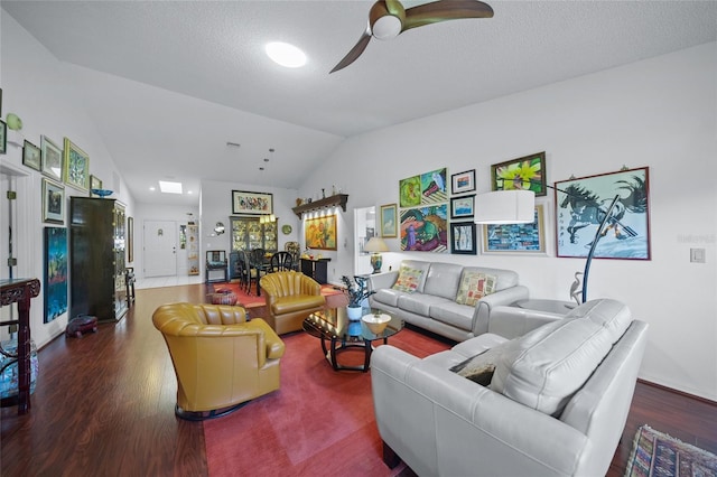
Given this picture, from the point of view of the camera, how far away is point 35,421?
1.79 metres

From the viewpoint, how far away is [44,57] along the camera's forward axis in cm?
303

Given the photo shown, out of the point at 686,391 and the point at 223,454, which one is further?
the point at 686,391

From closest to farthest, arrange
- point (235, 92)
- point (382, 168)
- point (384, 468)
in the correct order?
1. point (384, 468)
2. point (235, 92)
3. point (382, 168)

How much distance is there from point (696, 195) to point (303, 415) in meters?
3.64

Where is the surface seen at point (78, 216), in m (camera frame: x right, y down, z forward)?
(-4.10, -0.32, 3.70)

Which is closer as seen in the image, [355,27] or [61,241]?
[355,27]

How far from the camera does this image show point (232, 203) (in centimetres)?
786

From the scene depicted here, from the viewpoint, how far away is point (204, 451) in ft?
5.12

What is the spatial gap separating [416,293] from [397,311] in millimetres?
381

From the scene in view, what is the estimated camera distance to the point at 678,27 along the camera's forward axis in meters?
1.98

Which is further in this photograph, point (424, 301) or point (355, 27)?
point (424, 301)

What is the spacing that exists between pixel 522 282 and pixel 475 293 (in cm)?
65

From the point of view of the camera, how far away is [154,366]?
261cm

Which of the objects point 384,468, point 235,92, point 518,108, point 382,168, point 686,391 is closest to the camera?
point 384,468

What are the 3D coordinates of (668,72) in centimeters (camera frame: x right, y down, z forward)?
(271, -146, 221)

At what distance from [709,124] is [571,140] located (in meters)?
0.88

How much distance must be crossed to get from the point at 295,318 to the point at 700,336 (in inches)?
153

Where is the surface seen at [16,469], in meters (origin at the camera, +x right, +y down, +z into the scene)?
(-1.94, 1.31, 1.43)

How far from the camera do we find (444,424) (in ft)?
3.51

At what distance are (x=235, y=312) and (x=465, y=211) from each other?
3.21 meters

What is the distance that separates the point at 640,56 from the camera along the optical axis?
7.49 feet

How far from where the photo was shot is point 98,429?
1731 mm
